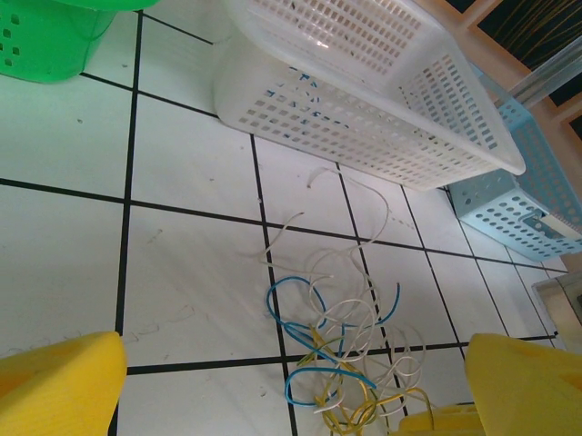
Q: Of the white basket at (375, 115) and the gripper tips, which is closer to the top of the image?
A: the white basket at (375, 115)
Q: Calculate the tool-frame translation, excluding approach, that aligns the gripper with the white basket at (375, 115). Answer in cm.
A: 6.3 to the right; 2.1 up
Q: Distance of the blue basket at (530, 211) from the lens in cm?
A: 42.8
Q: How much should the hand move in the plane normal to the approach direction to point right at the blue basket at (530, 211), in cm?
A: 28.6 to the right; 10.8 down
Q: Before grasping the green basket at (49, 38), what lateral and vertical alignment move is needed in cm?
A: 13.1 to the left; 7.5 up
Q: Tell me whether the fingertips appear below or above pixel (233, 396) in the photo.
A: above
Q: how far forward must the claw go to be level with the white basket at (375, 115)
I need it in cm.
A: 21.5
